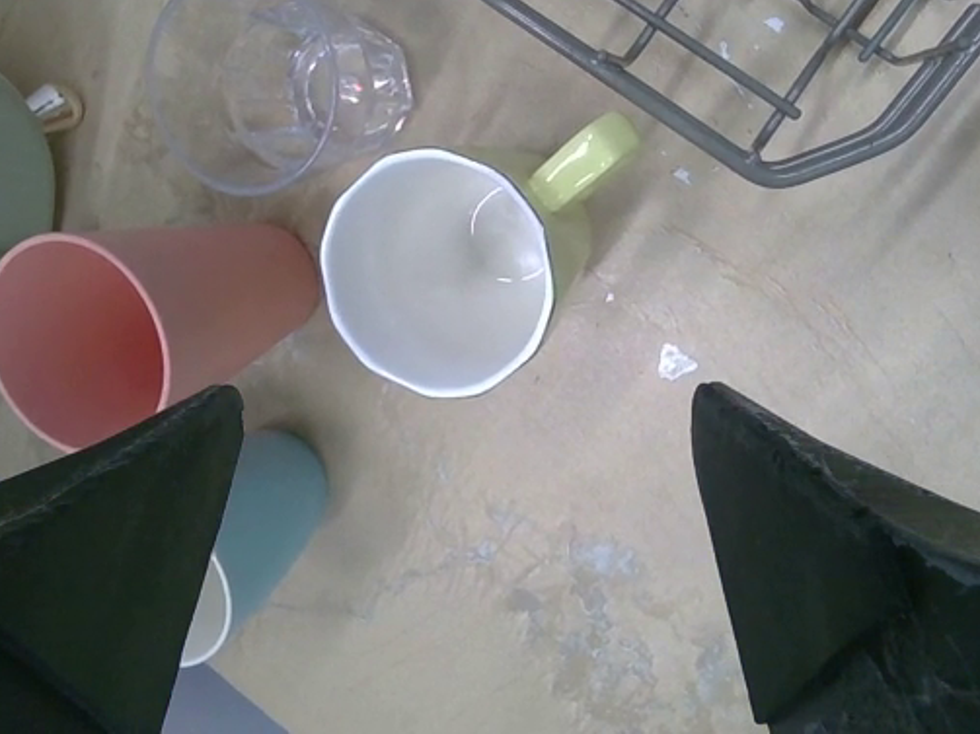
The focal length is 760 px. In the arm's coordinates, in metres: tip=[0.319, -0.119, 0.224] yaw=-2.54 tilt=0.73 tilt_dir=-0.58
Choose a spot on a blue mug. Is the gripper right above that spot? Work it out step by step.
Blue mug: at (277, 495)
Where the gripper would land: (630, 255)
Offset right in the image: about -0.158 m
Offset up in the image: about -0.119 m
Image right, in the arm's axes = (cos(yaw), sin(yaw)) = (cos(-2.54), sin(-2.54)) = (-0.824, -0.566)
Image up, in the arm's axes = (-sin(yaw), cos(yaw)) = (0.566, -0.824)
Move = offset right * image right + offset up * image up = -0.158 * (-0.824, -0.566) + (-0.119) * (0.566, -0.824) = (0.063, 0.187) m
Target = tip + move = (0.319, -0.119) + (0.063, 0.187) = (0.382, 0.068) m
Length of the move = sqrt(0.063^2 + 0.187^2) = 0.197 m
Lined up (within 0.02 m)? 0.197 >= 0.02, so no
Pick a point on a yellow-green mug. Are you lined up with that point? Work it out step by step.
Yellow-green mug: at (454, 277)
Where the gripper would land: (630, 255)
Offset right in the image: about -0.072 m
Offset up in the image: about -0.009 m
Image right, in the arm's axes = (cos(yaw), sin(yaw)) = (cos(-2.54), sin(-2.54)) = (-0.824, -0.566)
Image up, in the arm's axes = (-sin(yaw), cos(yaw)) = (0.566, -0.824)
Move = offset right * image right + offset up * image up = -0.072 * (-0.824, -0.566) + (-0.009) * (0.566, -0.824) = (0.054, 0.048) m
Target = tip + move = (0.319, -0.119) + (0.054, 0.048) = (0.373, -0.071) m
Length of the move = sqrt(0.054^2 + 0.048^2) = 0.072 m
Lined up (within 0.02 m)? 0.072 >= 0.02, so no
